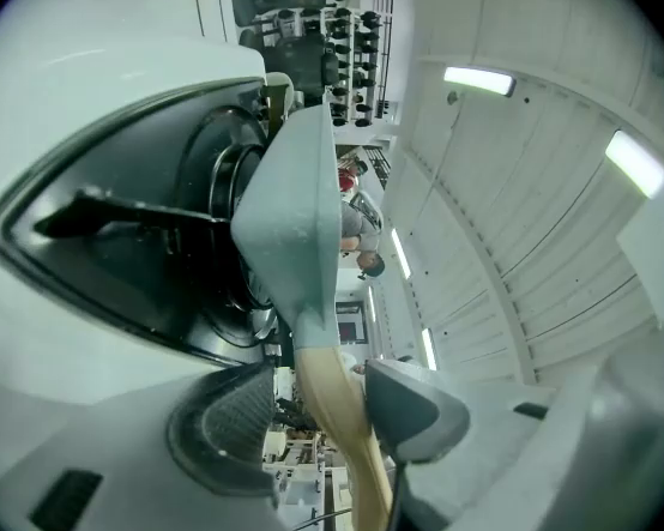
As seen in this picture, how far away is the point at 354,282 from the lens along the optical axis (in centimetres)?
478.6

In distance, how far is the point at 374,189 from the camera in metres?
4.612

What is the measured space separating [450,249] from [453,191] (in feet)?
2.821

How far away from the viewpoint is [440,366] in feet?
8.330

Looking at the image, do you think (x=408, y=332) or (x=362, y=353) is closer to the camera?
(x=408, y=332)

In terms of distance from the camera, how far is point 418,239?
131.56 inches

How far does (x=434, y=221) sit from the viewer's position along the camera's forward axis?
2.798 m

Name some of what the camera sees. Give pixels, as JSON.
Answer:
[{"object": "pan", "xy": [291, 210]}]

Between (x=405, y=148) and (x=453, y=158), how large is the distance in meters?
1.502

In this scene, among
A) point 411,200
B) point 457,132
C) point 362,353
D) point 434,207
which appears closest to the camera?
point 457,132

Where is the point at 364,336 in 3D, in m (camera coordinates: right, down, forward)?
(0.873, 1.830, 4.481)

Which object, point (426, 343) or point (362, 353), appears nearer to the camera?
point (426, 343)

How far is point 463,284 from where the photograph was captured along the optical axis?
2218mm

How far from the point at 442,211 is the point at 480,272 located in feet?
3.997

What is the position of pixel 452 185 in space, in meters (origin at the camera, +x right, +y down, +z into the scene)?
(1.760, -1.179, 2.302)

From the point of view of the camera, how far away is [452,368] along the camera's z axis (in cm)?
224.5

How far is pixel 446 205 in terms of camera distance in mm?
2278

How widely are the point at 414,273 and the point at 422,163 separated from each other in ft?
7.007
